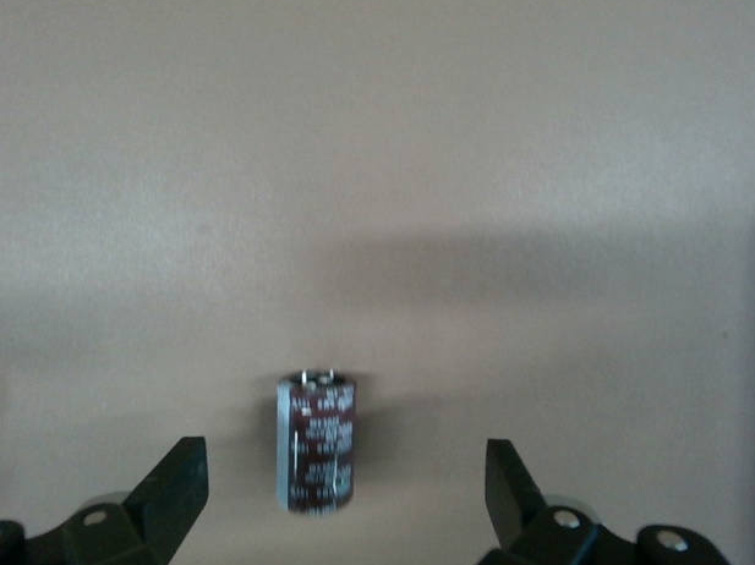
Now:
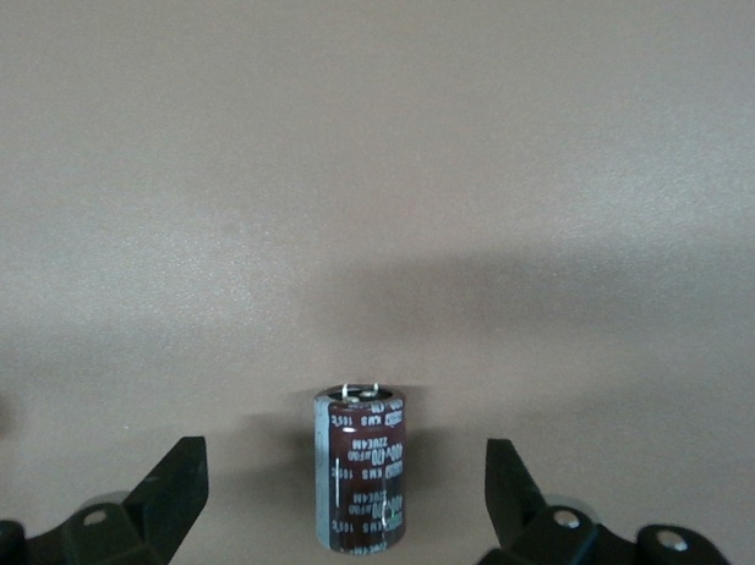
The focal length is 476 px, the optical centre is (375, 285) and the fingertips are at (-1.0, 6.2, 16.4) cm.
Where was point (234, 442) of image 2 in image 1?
[204, 419]
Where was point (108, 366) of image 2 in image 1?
[88, 348]
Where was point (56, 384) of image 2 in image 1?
[38, 363]
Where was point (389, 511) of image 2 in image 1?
[339, 479]
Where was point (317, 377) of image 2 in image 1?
[281, 361]
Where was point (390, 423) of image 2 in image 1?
[342, 406]
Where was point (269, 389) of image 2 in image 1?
[237, 373]
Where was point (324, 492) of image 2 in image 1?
[284, 463]
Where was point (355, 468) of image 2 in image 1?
[311, 443]
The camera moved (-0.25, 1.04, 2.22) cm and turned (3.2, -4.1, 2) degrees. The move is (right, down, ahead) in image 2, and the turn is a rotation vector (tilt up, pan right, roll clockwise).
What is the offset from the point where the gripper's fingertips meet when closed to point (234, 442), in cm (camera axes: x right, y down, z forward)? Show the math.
Same point in image 1: (204, 419)
Lens distortion: small
Corrected for the turn = (204, 419) rotated by (-3.2, 4.1, -2) degrees = (244, 450)
Shift in x = 244 - 234 = 10 px
Pixels from centre = 244 - 375 = -131 px
Depth = (focal length * move right - pixels from centre * move ahead) / shift = (476 * (-0.25) - (-131) * 2.22) / 10 = (-119 - (-290.82)) / 10 = 171.82 / 10 = 17.2 cm
Right of the camera = (x - centre x) * depth / focal length = (234 - 375) * 17.2 / 476 = -5.1 cm
Down from the camera = (y - centre y) * depth / focal length = (442 - 285) * 17.2 / 476 = 5.7 cm
Offset = (right, down, depth) - fingertips = (-5.1, 5.7, 17.2) - (-1.0, 6.2, 16.4) = (-4.1, -0.5, 0.8) cm
Between the fingers? maybe
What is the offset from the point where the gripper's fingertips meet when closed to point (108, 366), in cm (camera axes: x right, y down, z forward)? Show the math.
Same point in image 1: (88, 348)
Lens distortion: small
Corrected for the turn = (88, 348) rotated by (-3.2, 4.1, -2) degrees = (133, 381)
Shift in x = 133 - 108 = 25 px
Pixels from centre = 133 - 375 = -242 px
Depth = (focal length * move right - pixels from centre * move ahead) / shift = (476 * (-0.25) - (-242) * 2.22) / 25 = (-119 - (-537.24)) / 25 = 418.24 / 25 = 16.7 cm
Right of the camera = (x - centre x) * depth / focal length = (108 - 375) * 16.7 / 476 = -9.4 cm
Down from the camera = (y - centre y) * depth / focal length = (366 - 285) * 16.7 / 476 = 2.8 cm
Offset = (right, down, depth) - fingertips = (-9.4, 2.8, 16.7) - (-1.0, 6.2, 16.4) = (-8.4, -3.4, 0.3) cm
Between the fingers? no
